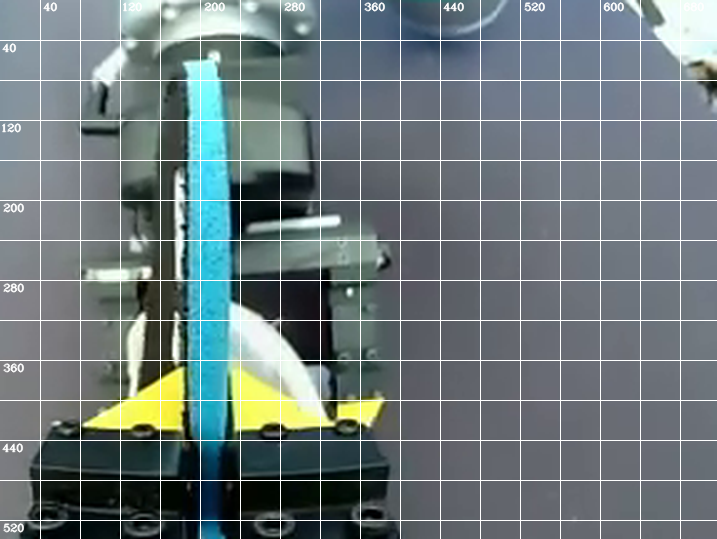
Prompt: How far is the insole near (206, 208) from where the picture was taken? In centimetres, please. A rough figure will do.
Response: 9

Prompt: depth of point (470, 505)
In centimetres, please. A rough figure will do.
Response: 24

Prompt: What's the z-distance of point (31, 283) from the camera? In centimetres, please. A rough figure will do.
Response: 28

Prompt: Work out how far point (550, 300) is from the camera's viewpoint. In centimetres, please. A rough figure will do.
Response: 29

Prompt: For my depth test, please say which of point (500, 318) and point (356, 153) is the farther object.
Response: point (356, 153)

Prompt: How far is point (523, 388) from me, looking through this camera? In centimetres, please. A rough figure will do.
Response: 27

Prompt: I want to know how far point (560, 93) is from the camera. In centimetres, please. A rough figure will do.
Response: 36

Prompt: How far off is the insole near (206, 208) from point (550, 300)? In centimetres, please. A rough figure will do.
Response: 25

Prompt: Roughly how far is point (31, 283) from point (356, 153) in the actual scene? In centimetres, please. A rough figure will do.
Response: 22

